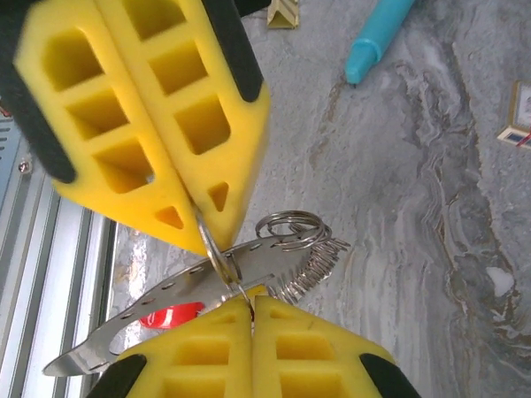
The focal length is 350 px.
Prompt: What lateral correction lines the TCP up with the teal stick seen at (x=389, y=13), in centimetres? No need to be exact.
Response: right 14 centimetres

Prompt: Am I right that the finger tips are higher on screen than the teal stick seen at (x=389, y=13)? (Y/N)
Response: N

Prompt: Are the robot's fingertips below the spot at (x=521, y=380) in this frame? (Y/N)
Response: N

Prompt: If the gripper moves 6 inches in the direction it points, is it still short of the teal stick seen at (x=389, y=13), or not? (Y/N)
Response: Y

